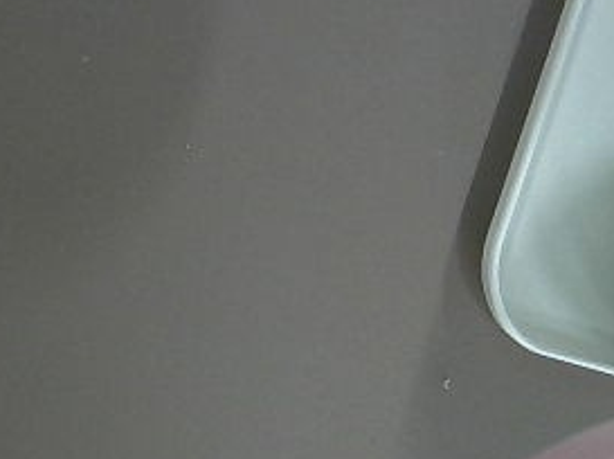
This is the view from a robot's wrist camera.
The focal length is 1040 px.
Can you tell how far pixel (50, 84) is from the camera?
306 mm
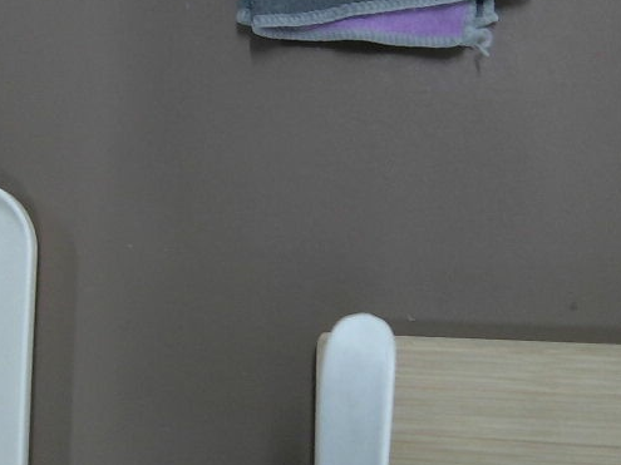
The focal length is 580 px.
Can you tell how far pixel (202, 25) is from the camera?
292 mm
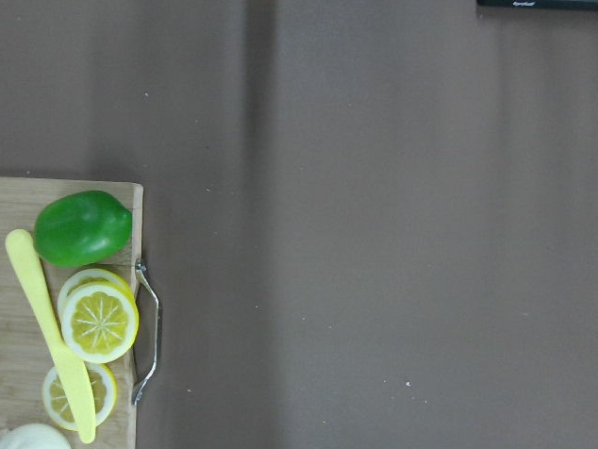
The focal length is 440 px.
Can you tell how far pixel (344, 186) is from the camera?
346 mm
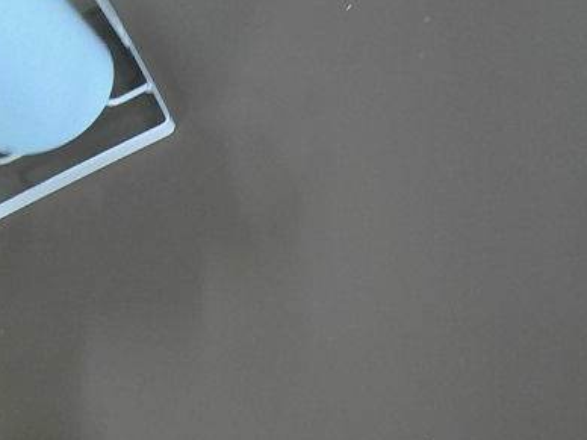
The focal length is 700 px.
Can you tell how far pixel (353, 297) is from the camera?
363 mm
